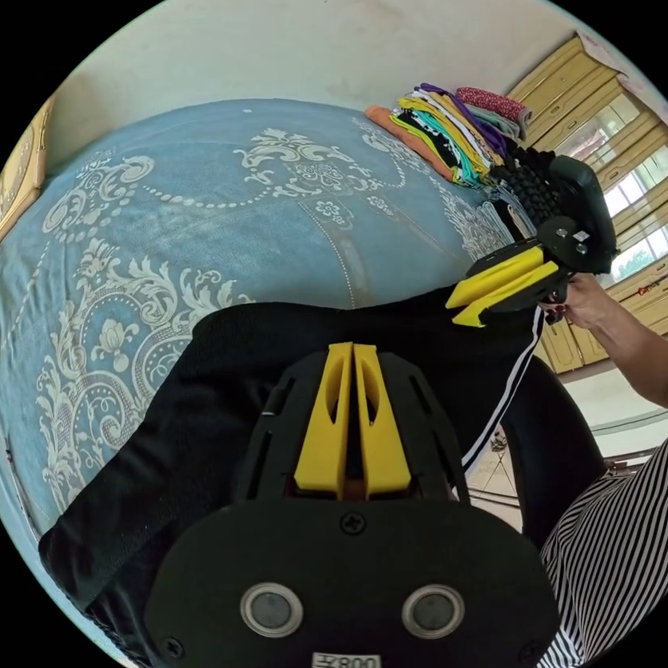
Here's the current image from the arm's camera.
Say the depth of the surface at column 343, row 157. I need it in centimetres. Just the number.
Answer:
48.1
Okay, the surface at column 342, row 161 versus the surface at column 517, row 349: which one's closer to the camera?
Answer:
surface at column 517, row 349
Compute the depth of the surface at column 157, row 293 in camera coordinates. I need it in centimetres. Just the number.
Answer:
22.9
What's the depth to the surface at column 523, row 319? I need it in centimetres. Just the number.
Answer:
41.6
Can you tell how far the surface at column 404, row 252 is from the camera? I need it in centimetres. Just the number.
Answer:
39.4
need distance the surface at column 523, row 319 to the surface at column 517, row 349
I need it in centimetres. Just the number.
Answer:
10.3
So how far away from us is the surface at column 355, row 187 in this picture? I need it in centimetres. Just the number.
Answer:
43.3
